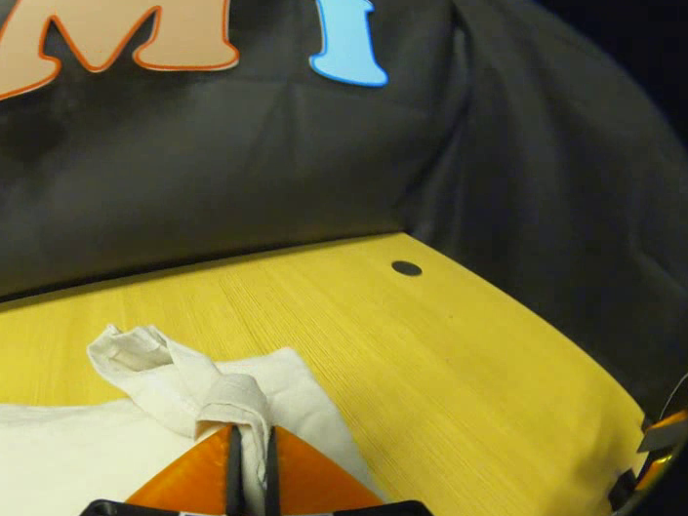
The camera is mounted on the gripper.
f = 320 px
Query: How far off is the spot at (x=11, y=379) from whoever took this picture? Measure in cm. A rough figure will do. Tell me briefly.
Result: Its depth is about 15 cm.
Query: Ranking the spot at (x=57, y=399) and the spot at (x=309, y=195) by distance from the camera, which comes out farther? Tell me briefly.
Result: Looks like the spot at (x=309, y=195).
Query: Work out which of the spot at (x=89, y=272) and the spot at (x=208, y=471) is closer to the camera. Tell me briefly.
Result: That's the spot at (x=208, y=471).
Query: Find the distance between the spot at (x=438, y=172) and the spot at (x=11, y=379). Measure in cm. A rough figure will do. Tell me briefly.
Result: Best guess: 84 cm.
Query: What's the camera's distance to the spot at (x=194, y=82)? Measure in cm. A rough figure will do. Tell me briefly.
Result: It's about 31 cm away.
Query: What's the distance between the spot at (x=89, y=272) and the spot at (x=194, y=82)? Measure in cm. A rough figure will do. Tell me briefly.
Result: Looks like 33 cm.
